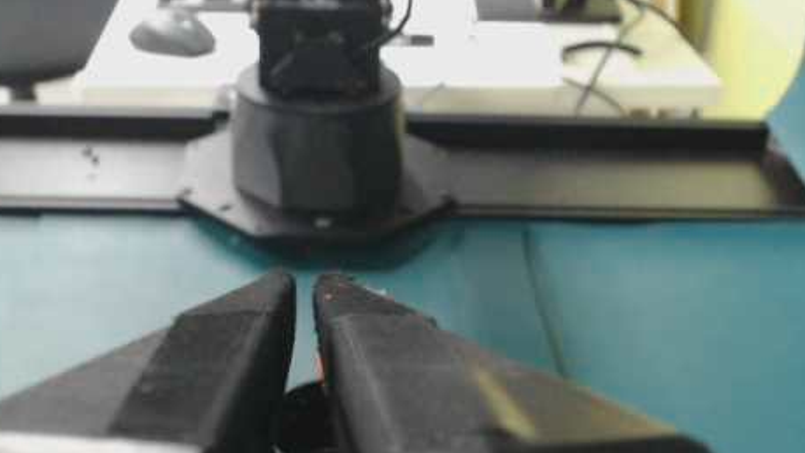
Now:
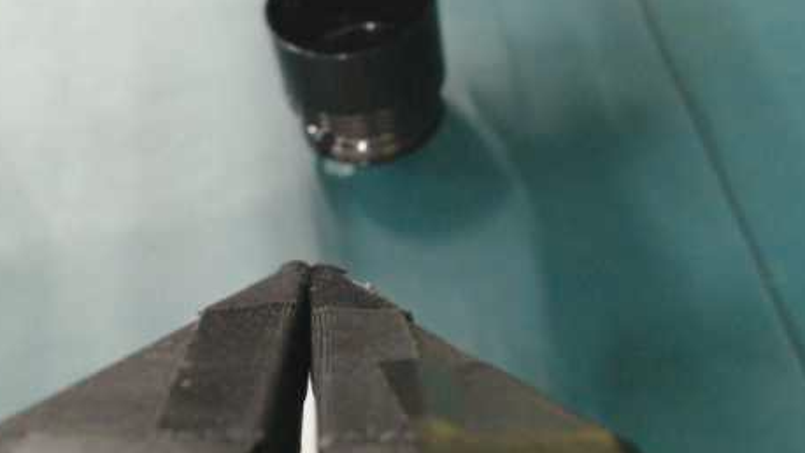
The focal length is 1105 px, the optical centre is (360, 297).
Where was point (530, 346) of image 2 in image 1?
out of view
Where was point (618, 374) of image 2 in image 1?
out of view
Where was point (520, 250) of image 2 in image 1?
out of view
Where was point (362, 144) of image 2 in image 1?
out of view
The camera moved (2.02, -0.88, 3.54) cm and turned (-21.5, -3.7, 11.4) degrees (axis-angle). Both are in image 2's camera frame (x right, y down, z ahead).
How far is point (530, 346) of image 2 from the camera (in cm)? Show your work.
Same point in image 1: out of view, so can't triangulate
Depth ≈ 41.0 cm
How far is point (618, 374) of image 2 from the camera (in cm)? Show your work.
Same point in image 1: out of view, so can't triangulate
Depth ≈ 39.7 cm
